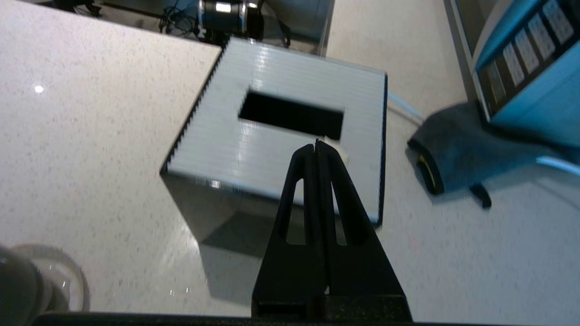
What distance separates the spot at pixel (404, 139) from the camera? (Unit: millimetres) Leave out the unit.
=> 397
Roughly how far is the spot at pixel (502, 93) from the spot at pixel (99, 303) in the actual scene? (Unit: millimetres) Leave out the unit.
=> 498
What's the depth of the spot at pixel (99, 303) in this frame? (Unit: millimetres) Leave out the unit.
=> 255
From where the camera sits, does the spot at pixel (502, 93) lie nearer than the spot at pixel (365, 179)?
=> nope
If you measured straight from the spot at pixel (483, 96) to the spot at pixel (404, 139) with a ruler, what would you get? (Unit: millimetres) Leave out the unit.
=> 128
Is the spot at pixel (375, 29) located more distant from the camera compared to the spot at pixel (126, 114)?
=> yep
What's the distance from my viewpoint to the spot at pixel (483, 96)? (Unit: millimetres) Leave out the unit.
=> 404
